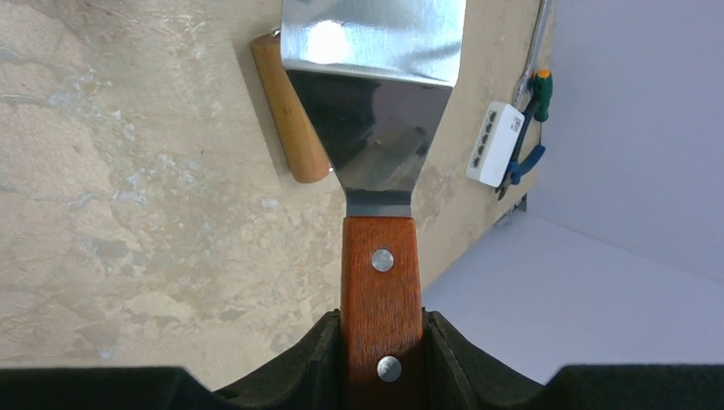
Judging from the image, how far is the spot at pixel x=580, y=180 from the spot at pixel x=275, y=10?
A) 124 millimetres B) 571 millimetres C) 266 millimetres D) 1227 millimetres
B

Judging from the image, how far is the spot at pixel x=162, y=101 from the spot at pixel x=668, y=320?
A) 640 millimetres B) 962 millimetres
A

Judging from the image, how far is the spot at pixel x=527, y=94 from the spot at pixel x=396, y=26?
A) 945 millimetres B) 344 millimetres C) 570 millimetres
C

Is the spot at pixel x=275, y=10 farther from the camera than the spot at pixel x=668, y=320, or is it the other way around?
A) the spot at pixel x=668, y=320 B) the spot at pixel x=275, y=10
A

